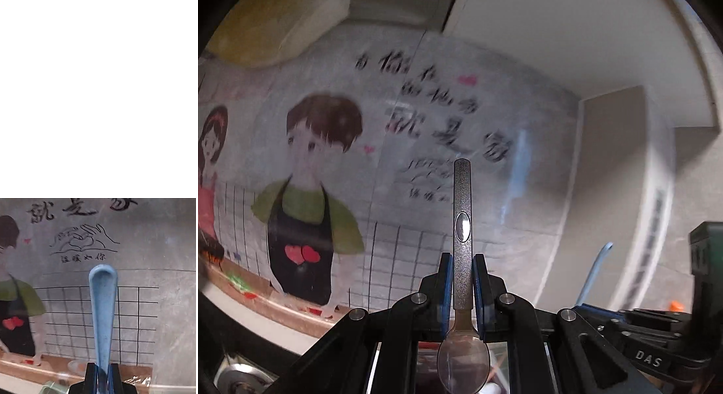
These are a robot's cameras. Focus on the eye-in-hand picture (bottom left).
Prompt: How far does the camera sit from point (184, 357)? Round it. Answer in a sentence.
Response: The camera is separated from point (184, 357) by 36 cm.

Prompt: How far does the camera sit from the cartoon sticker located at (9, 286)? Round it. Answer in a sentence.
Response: The camera is separated from the cartoon sticker located at (9, 286) by 45 cm.

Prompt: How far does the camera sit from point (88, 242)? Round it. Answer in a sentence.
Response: The camera is separated from point (88, 242) by 35 cm.

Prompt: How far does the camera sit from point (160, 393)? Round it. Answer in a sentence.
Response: The camera is separated from point (160, 393) by 40 cm.

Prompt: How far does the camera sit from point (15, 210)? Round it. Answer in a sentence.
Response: The camera is separated from point (15, 210) by 37 cm.

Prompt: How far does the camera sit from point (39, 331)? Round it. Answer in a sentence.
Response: The camera is separated from point (39, 331) by 46 cm.

